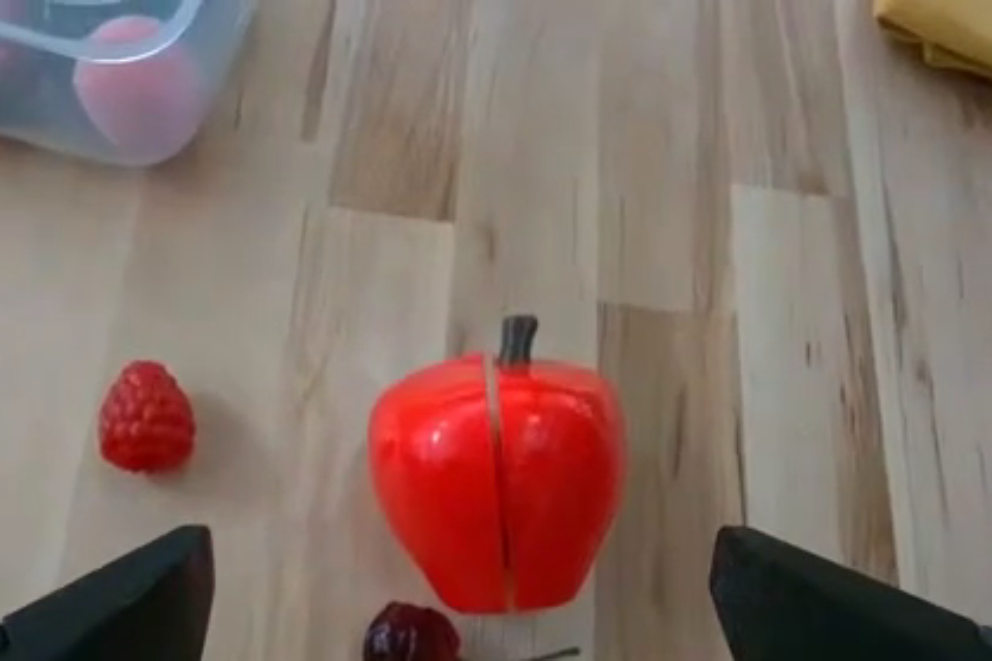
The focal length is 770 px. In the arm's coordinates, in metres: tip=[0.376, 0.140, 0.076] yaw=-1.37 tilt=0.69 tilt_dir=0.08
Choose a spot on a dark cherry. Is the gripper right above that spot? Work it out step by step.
Dark cherry: pixel (410, 645)
Spot straight below the gripper: (424, 617)
Gap right in the picture ≈ -0.003 m
Gap up in the picture ≈ -0.006 m
Picture right, in the arm's axes = (cos(yaw), sin(yaw)) = (cos(-1.37), sin(-1.37)) = (0.199, -0.980)
Picture up, in the arm's axes = (-sin(yaw), cos(yaw)) = (0.980, 0.199)
Move = gap right × picture right + gap up × picture up = -0.003 × (0.199, -0.980) + (-0.006) × (0.980, 0.199) = (-0.006, 0.002) m
Target = tip + move = (0.376, 0.140) + (-0.006, 0.002) = (0.370, 0.142) m
Distance to move = √((-0.006)² + 0.002²) = 0.006 m
Lined up (within 0.02 m)? 0.006 < 0.02, so yes
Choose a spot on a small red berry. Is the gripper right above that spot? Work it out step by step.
Small red berry: pixel (147, 415)
Spot straight below the gripper: (424, 617)
Gap right in the picture ≈ -0.065 m
Gap up in the picture ≈ 0.045 m
Picture right, in the arm's axes = (cos(yaw), sin(yaw)) = (cos(-1.37), sin(-1.37)) = (0.199, -0.980)
Picture up, in the arm's axes = (-sin(yaw), cos(yaw)) = (0.980, 0.199)
Move = gap right × picture right + gap up × picture up = -0.065 × (0.199, -0.980) + 0.045 × (0.980, 0.199) = (0.031, 0.073) m
Target = tip + move = (0.376, 0.140) + (0.031, 0.073) = (0.407, 0.213) m
Distance to move = √(0.031² + 0.073²) = 0.079 m
Lined up (within 0.02 m)? 0.079 ≥ 0.02, so no
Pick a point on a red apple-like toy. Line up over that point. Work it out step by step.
Red apple-like toy: pixel (493, 484)
Spot straight below the gripper: (424, 617)
Gap right in the picture ≈ 0.011 m
Gap up in the picture ≈ 0.023 m
Picture right, in the arm's axes = (cos(yaw), sin(yaw)) = (cos(-1.37), sin(-1.37)) = (0.199, -0.980)
Picture up, in the arm's axes = (-sin(yaw), cos(yaw)) = (0.980, 0.199)
Move = gap right × picture right + gap up × picture up = 0.011 × (0.199, -0.980) + 0.023 × (0.980, 0.199) = (0.025, -0.006) m
Target = tip + move = (0.376, 0.140) + (0.025, -0.006) = (0.401, 0.134) m
Distance to move = √(0.025² + (-0.006)²) = 0.026 m
Lined up already (within 0.02 m)? 0.026 ≥ 0.02, so no
